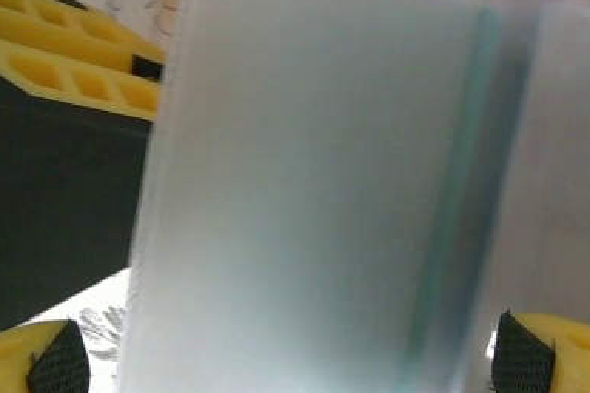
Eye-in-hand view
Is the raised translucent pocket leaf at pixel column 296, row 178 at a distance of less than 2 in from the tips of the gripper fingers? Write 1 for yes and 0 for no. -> 1
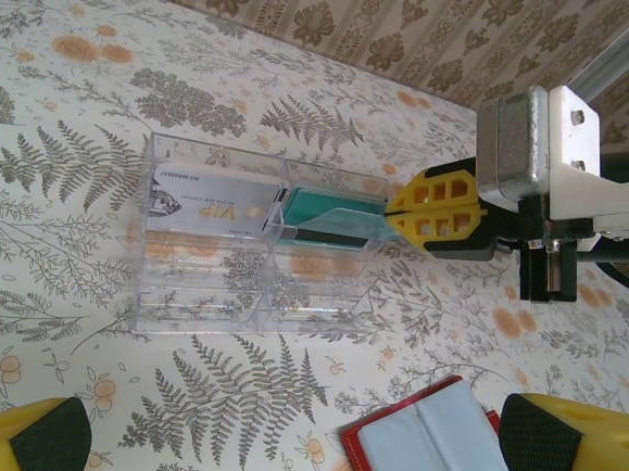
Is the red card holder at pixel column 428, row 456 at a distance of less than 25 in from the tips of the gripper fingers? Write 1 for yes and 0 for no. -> 1
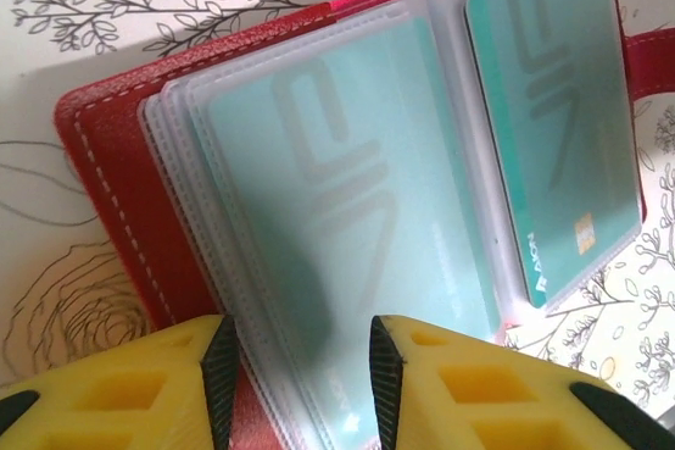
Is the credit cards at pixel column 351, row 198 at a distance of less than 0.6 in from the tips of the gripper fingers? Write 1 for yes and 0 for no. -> 0
